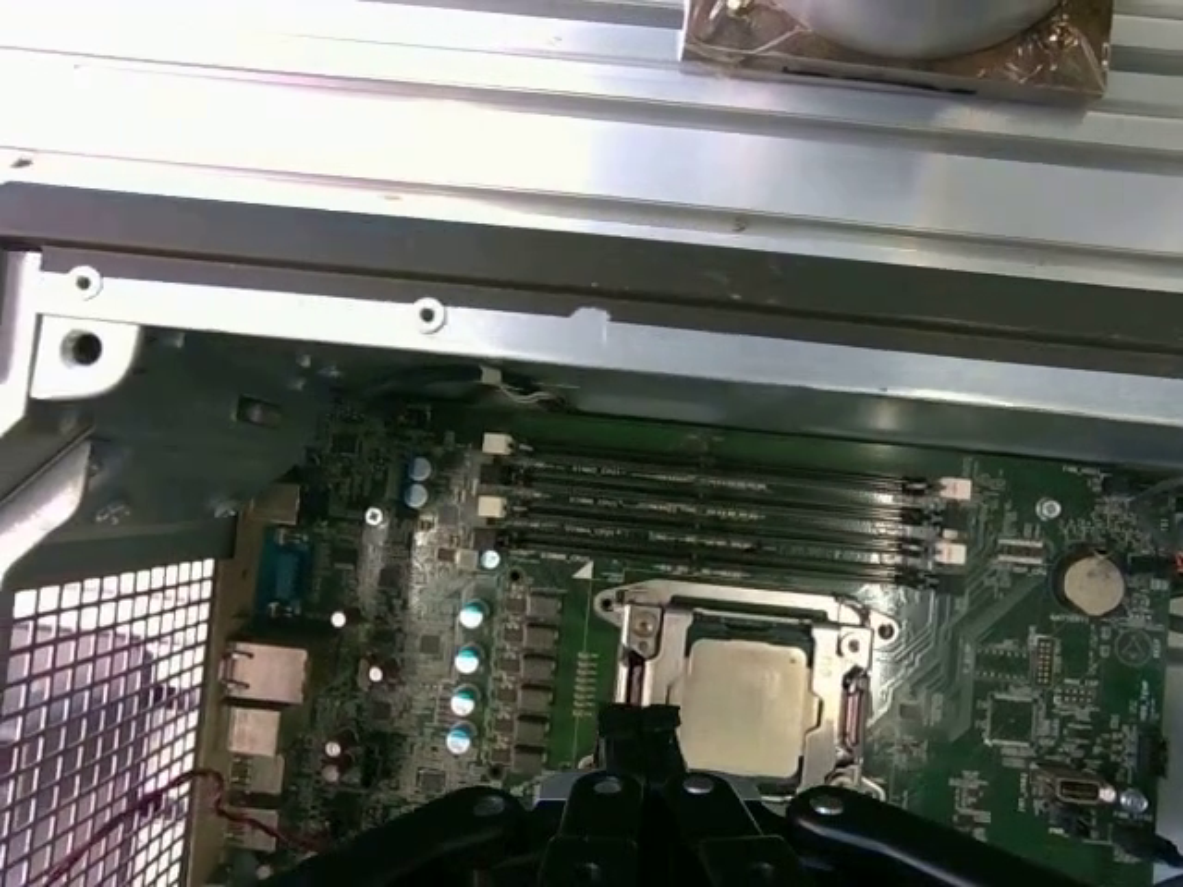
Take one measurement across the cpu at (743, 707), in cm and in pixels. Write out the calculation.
True size ~ 4.3 cm
Endpoints: (680, 702), (810, 713)
Apparent size = sqrt((810 - 680)**2 + (713 - 702)**2) = 130 px
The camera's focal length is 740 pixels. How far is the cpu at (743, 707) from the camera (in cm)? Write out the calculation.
Distance from the camera = focal length * true size / apparent size = 740 * 4.3 / 130 = 24.5 cm
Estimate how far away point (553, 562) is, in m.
0.249
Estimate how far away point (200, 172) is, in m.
0.282
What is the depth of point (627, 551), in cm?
24.8
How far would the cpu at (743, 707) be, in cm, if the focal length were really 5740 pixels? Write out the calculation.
Distance from the camera = focal length * true size / apparent size = 5740 * 4.3 / 130 = 189.9 cm
